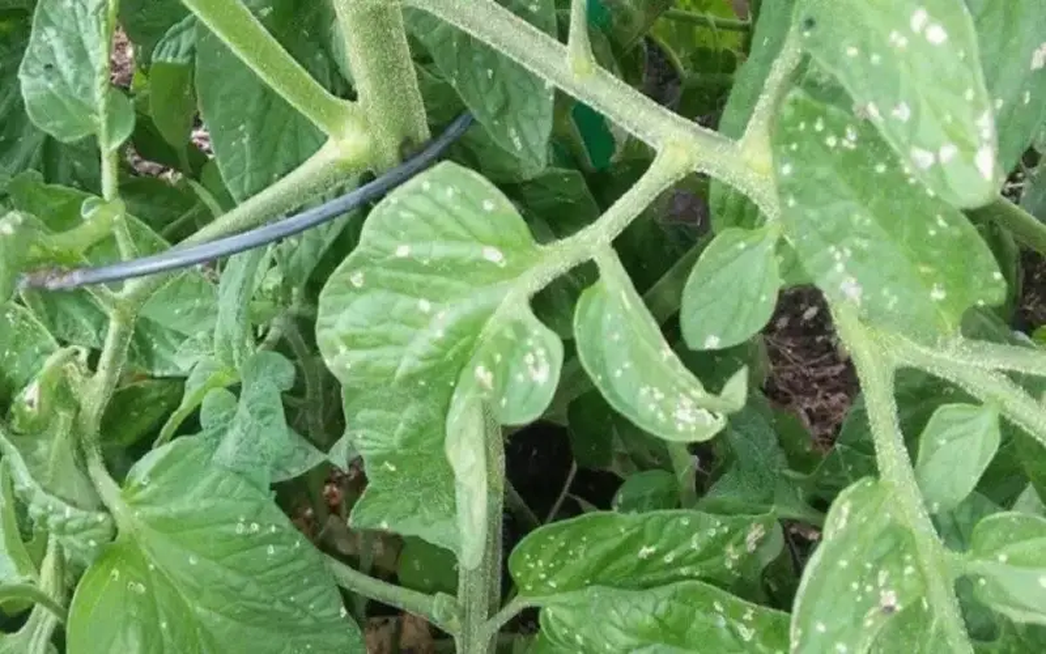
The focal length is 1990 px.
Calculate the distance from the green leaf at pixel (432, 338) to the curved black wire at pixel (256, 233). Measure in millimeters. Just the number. 81
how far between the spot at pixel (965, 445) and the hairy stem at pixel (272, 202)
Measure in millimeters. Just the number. 161
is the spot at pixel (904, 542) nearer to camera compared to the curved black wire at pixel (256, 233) Yes.
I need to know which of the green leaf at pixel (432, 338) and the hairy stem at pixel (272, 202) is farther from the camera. hairy stem
